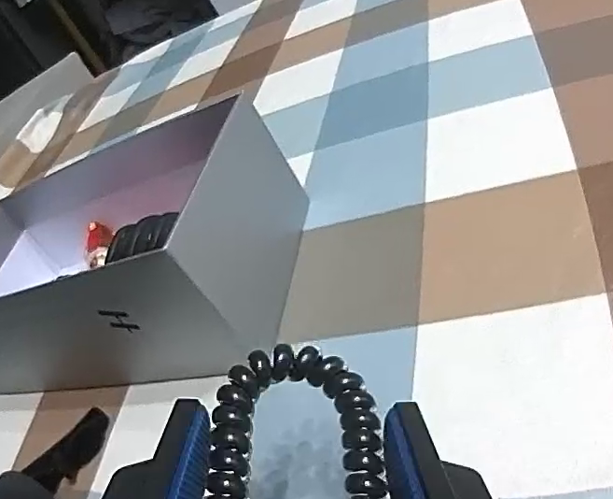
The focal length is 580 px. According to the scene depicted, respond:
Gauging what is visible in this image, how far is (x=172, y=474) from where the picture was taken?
9.0 centimetres

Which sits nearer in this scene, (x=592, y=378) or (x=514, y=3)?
(x=592, y=378)

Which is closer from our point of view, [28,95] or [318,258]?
[318,258]

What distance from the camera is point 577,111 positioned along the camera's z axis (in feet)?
0.75

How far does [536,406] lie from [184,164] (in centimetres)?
19.0

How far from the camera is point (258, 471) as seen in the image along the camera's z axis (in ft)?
0.58

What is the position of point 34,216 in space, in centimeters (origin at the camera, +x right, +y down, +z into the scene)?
(-16.0, -2.0, 31.3)

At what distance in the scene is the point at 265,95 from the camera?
388 millimetres

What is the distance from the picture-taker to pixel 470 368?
168 millimetres

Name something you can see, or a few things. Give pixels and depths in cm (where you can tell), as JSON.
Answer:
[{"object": "checked tablecloth", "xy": [612, 197], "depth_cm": 18.5}, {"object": "black bead bracelet", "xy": [297, 477]}]

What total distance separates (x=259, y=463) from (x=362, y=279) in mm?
79

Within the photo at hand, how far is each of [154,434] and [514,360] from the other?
13.6cm

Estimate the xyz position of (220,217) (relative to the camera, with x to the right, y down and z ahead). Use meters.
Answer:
(-0.030, -0.011, 0.199)

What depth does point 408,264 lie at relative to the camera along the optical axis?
0.21 meters

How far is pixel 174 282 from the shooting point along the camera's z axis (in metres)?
0.18

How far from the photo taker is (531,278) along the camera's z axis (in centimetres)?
18.0

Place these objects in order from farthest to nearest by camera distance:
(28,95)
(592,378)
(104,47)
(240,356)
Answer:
(104,47) > (28,95) > (240,356) > (592,378)

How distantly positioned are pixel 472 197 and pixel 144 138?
150 mm
